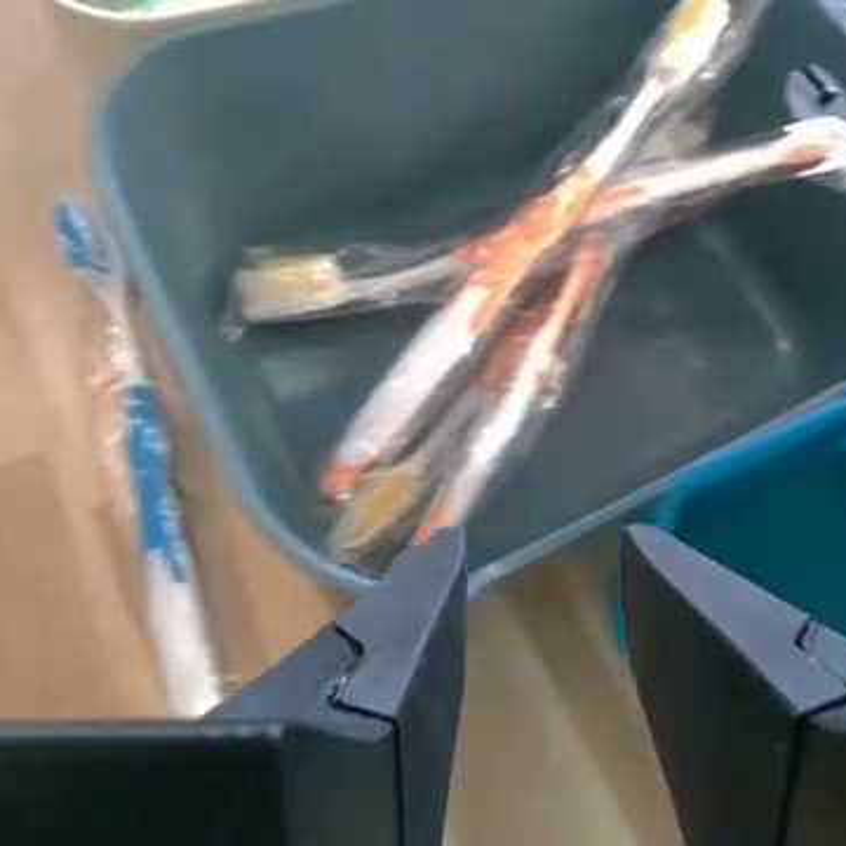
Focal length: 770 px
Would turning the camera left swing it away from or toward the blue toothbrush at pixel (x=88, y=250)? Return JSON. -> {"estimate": "toward"}
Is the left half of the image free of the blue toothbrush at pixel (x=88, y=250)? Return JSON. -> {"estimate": "no"}
